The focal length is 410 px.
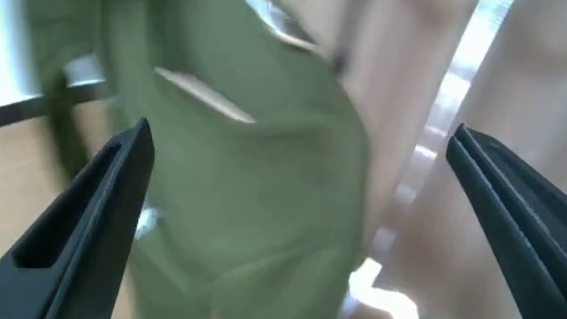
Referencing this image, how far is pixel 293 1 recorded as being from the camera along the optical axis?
1028 millimetres

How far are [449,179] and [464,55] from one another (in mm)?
283

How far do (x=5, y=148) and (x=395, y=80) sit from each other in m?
1.484

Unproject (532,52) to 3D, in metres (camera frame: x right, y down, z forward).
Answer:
(0.413, -0.178, 0.688)

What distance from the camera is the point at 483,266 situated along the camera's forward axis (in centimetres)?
96.2

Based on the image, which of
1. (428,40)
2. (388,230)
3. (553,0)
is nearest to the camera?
(553,0)

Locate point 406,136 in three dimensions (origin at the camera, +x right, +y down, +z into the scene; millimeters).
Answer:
(286, -54, 963)

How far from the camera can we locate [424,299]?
116.6cm

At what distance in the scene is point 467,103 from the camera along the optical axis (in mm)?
809

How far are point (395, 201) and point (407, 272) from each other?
234 mm

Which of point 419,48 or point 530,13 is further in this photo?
point 419,48

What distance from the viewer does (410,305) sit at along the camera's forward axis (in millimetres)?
1229

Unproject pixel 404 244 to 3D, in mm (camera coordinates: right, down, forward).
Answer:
(329, 232, 1133)

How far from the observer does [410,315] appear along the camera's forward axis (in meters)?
1.211

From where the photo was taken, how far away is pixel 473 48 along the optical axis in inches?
29.75

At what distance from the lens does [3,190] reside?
55.65 inches

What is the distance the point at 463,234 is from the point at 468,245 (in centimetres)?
3.0

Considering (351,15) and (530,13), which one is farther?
(351,15)

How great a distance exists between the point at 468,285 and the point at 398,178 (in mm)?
312

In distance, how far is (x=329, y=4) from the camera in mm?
939

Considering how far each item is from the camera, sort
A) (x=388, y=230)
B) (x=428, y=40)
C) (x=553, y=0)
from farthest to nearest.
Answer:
(x=388, y=230) > (x=428, y=40) > (x=553, y=0)

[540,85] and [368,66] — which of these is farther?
[368,66]

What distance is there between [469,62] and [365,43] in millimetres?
239
